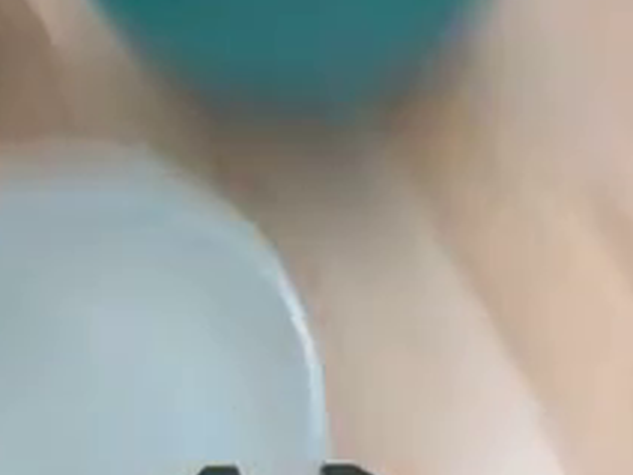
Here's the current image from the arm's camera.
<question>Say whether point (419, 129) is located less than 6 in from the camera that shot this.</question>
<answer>no</answer>
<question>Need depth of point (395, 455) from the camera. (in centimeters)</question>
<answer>29.7 cm</answer>
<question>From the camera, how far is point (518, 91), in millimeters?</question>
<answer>347 mm</answer>
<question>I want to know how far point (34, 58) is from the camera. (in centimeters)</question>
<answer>36.5 cm</answer>
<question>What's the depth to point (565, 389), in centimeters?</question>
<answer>30.4 cm</answer>
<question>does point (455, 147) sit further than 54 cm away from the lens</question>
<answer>no</answer>
